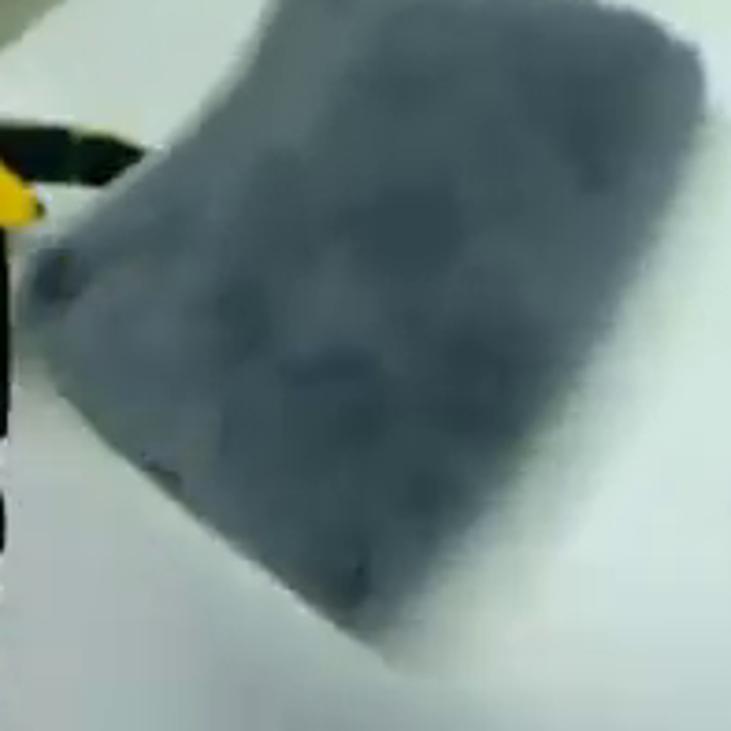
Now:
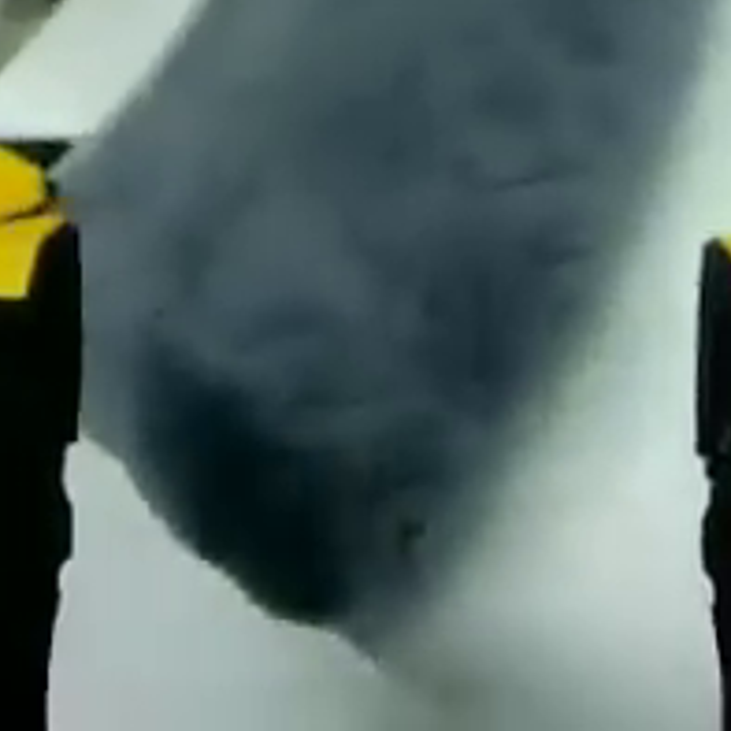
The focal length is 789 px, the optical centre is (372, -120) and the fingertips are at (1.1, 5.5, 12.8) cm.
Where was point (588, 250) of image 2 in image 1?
[577, 359]
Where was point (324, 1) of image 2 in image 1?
[352, 91]
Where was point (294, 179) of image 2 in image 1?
[318, 250]
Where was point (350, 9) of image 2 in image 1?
[376, 102]
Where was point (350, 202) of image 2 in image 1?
[368, 279]
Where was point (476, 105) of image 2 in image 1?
[485, 212]
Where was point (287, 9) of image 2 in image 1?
[318, 92]
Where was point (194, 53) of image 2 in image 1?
[229, 119]
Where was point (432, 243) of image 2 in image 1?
[441, 329]
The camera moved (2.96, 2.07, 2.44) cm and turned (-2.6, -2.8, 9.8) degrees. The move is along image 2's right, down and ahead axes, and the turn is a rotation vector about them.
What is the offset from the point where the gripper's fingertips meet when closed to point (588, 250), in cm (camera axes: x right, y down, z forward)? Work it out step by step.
In image 1: (577, 359)
Lens distortion: too large to triangulate
Depth: about 13.7 cm
Right of the camera: about 4.2 cm
Down from the camera: about 7.2 cm
From the fingertips = (right, down, depth) - fingertips = (4.2, 7.2, 13.7) - (1.1, 5.5, 12.8) = (3.1, 1.7, 0.9) cm
Between the fingers? maybe
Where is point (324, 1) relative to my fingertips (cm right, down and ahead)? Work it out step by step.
In image 1: (352, 91)
Lens distortion: small
Corrected for the turn = (352, 91) rotated by (2.6, 2.8, -9.8) degrees = (423, 50)
Shift in x = 423 - 324 = 99 px
Pixels from centre = 423 - 372 = 51 px
Depth = (focal length * move right - pixels from centre * move ahead) / shift = (789 * 2.96 - 51 * 2.44) / 99 = (2335.44 - 124.44) / 99 = 2211 / 99 = 22.3 cm
Right of the camera = (x - centre x) * depth / focal length = (324 - 372) * 22.3 / 789 = -1.4 cm
Down from the camera = (y - centre y) * depth / focal length = (1 - (-120)) * 22.3 / 789 = 3.4 cm
From the fingertips = (right, down, depth) - fingertips = (-1.4, 3.4, 22.3) - (1.1, 5.5, 12.8) = (-2.5, -2.1, 9.5) cm
Between the fingers? no
